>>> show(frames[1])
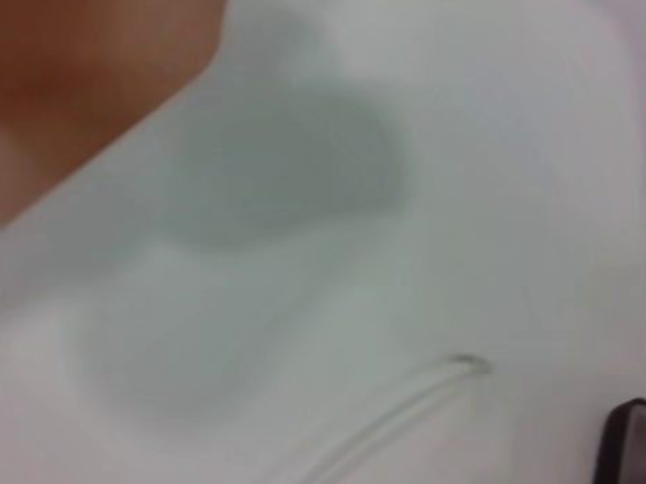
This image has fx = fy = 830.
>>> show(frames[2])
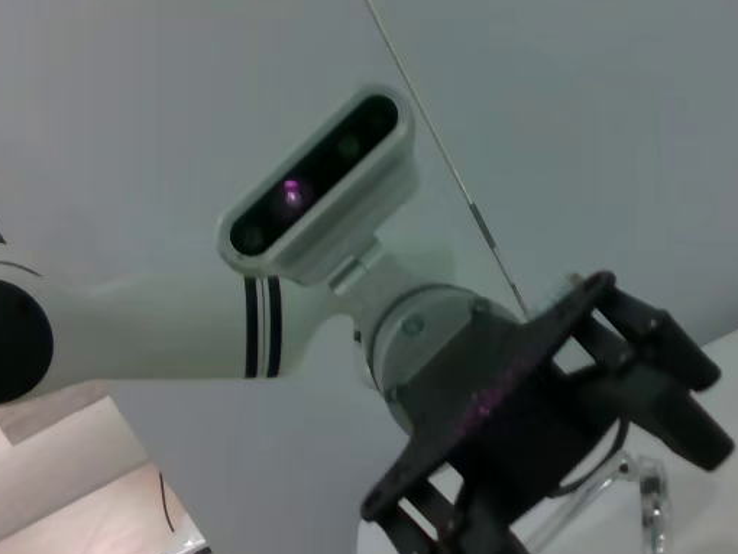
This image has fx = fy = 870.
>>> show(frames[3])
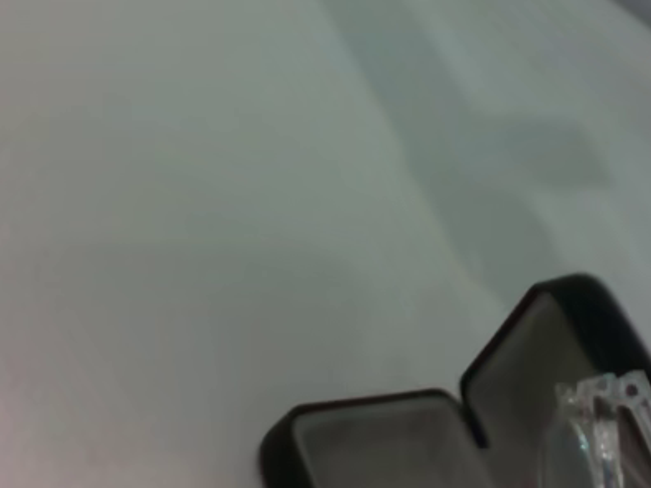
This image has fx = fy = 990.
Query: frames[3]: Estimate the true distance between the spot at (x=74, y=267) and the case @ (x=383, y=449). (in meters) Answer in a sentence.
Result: Taking depth into account, the spot at (x=74, y=267) and the case @ (x=383, y=449) are 0.097 m apart.
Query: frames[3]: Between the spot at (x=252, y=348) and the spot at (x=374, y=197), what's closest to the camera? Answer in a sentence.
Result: In the depth comparison of the spot at (x=252, y=348) and the spot at (x=374, y=197), the closer one is the spot at (x=252, y=348).
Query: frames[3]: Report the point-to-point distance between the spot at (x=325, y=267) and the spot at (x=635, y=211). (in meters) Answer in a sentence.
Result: The straight-line distance between the spot at (x=325, y=267) and the spot at (x=635, y=211) is 0.216 m.
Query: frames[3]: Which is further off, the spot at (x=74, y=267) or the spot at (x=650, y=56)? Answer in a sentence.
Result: Of the spot at (x=74, y=267) and the spot at (x=650, y=56), the more distant from the viewpoint is the spot at (x=650, y=56).
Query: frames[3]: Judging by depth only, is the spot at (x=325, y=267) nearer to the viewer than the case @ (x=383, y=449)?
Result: nope
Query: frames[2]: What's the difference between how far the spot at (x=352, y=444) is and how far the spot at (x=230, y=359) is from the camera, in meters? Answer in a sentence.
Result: Seen from the camera, the spot at (x=352, y=444) lies further off than the spot at (x=230, y=359) by about 0.323 m.
